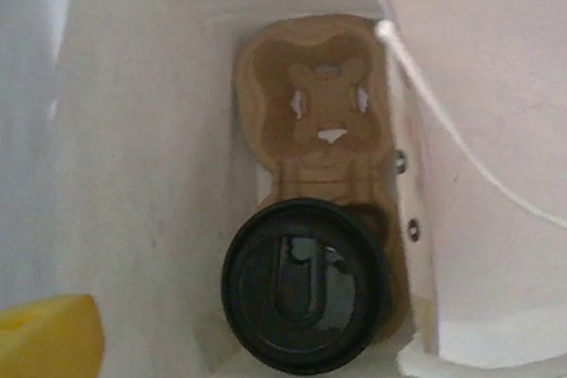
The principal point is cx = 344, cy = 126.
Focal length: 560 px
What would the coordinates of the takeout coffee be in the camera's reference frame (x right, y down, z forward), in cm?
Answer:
-1.9, 7.9, 27.7
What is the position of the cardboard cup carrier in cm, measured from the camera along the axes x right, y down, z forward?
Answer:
-1.7, -1.5, 40.4
